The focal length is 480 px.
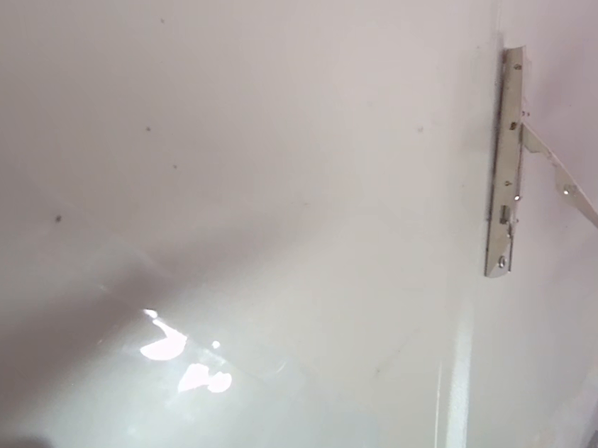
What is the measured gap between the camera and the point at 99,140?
91mm

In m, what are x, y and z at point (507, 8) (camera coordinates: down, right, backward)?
(-0.087, 0.090, -0.204)

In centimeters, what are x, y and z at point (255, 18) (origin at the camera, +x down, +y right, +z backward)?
(-4.5, -1.0, -11.2)

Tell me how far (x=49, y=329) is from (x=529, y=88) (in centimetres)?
22.9

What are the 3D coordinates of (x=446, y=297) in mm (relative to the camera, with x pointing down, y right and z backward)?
(28, 60, -196)

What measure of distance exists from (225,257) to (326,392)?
0.060 meters

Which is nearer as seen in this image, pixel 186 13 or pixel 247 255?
pixel 186 13

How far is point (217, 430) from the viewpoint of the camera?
0.121m

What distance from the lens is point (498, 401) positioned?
254 mm

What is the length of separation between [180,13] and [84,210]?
0.043m

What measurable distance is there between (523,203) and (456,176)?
0.251 feet

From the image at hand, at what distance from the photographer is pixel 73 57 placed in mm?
85

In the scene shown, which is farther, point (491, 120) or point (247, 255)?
point (491, 120)

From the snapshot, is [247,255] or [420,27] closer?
[247,255]

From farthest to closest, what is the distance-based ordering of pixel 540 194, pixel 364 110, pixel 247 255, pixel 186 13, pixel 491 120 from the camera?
pixel 540 194 → pixel 491 120 → pixel 364 110 → pixel 247 255 → pixel 186 13

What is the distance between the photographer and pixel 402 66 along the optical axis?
15.4 cm

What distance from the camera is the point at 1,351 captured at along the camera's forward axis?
0.277 feet

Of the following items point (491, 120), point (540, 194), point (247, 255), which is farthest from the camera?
point (540, 194)

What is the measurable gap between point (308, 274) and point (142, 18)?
7.5 cm

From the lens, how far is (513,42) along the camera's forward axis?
213 millimetres

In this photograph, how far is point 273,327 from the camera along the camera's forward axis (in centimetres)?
13.0

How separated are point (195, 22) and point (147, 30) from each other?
12 millimetres

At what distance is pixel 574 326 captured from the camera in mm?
340
